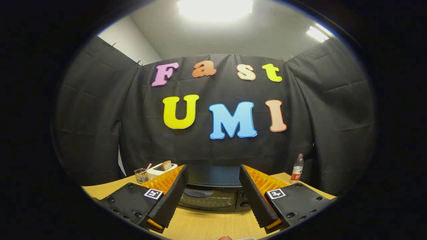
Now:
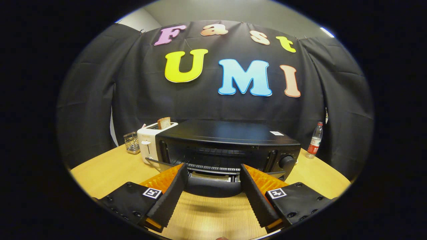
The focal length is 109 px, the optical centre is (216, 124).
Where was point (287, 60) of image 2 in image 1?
[273, 92]
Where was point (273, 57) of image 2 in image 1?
[258, 92]
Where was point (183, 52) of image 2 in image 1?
[178, 98]
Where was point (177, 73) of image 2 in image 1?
[174, 119]
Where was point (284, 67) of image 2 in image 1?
[270, 102]
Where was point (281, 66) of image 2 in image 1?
[266, 102]
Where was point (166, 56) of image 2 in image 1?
[164, 100]
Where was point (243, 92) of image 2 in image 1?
[231, 135]
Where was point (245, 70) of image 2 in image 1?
[232, 114]
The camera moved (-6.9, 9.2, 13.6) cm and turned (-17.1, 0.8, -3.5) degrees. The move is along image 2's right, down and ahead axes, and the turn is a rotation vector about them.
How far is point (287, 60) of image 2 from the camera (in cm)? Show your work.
In image 1: (273, 92)
Lens distortion: too large to triangulate
Estimated depth ≈ 61.0 cm
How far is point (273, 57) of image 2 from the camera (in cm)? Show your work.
In image 1: (258, 92)
Lens distortion: too large to triangulate
Estimated depth ≈ 61.2 cm
